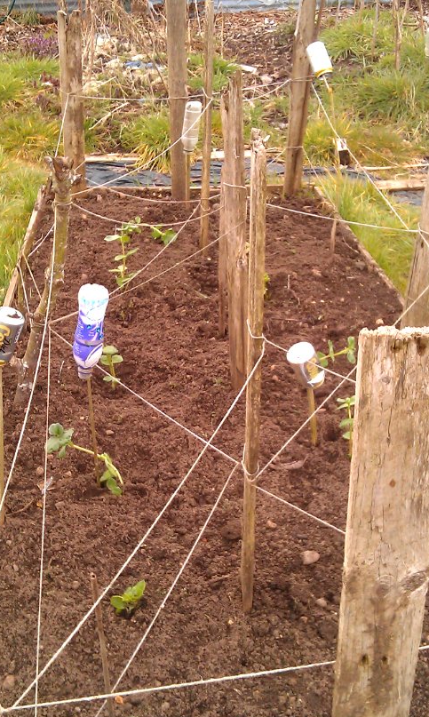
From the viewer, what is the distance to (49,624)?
222 cm

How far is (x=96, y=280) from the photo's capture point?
388 centimetres

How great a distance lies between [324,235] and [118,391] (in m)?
1.53

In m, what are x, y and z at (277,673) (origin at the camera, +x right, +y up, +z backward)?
(0.16, -0.79, -2.11)

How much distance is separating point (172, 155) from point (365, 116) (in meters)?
2.48

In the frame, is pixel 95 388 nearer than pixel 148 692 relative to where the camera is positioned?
No

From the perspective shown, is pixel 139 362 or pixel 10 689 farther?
pixel 139 362

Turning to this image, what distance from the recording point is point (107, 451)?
9.36 feet

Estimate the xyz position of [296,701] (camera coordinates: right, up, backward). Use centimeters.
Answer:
(20, -82, -202)

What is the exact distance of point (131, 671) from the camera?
2098mm

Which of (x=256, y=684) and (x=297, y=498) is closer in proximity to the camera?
(x=256, y=684)

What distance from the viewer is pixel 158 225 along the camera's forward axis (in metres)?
4.11

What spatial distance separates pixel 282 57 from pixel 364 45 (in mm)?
737

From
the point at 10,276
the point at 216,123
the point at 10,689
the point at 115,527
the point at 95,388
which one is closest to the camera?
the point at 10,689

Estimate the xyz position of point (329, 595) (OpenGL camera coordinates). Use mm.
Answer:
(315, -648, -2307)

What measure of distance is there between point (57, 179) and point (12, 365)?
995mm

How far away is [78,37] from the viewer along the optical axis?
3.94m

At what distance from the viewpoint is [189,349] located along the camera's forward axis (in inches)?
133

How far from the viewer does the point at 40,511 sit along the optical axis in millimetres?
2600

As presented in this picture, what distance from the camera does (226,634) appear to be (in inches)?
86.7

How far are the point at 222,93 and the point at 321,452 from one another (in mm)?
1272

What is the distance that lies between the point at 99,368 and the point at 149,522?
89 centimetres

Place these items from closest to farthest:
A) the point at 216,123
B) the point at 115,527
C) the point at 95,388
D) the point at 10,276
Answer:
the point at 115,527, the point at 95,388, the point at 10,276, the point at 216,123
